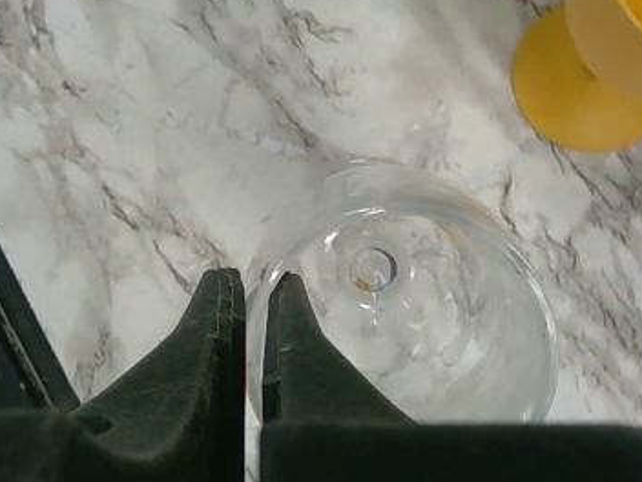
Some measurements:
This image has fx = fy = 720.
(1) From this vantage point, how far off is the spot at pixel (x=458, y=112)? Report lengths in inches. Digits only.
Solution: 13.9
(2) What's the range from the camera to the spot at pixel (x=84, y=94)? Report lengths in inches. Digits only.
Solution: 14.6
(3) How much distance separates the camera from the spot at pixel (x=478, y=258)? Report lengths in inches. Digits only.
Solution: 6.8
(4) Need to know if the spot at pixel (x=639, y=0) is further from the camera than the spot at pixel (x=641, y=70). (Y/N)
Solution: Y
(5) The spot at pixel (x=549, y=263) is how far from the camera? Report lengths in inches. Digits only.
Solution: 13.7
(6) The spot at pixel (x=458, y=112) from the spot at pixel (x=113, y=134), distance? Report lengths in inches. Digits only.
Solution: 7.0
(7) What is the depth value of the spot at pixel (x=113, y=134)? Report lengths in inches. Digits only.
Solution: 14.6
